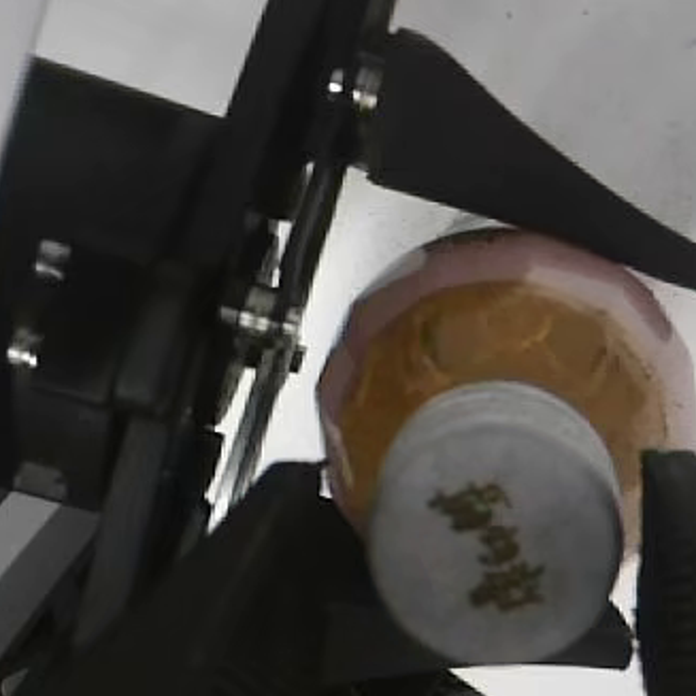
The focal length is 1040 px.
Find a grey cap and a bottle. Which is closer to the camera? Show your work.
Grey cap: pixel (494, 520), depth ≈ 10.9 cm
Bottle: pixel (467, 367), depth ≈ 14.5 cm
Depths: 10.9 < 14.5
Closer: grey cap
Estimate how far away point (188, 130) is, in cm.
15.0
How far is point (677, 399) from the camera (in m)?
0.167
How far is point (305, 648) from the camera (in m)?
0.109
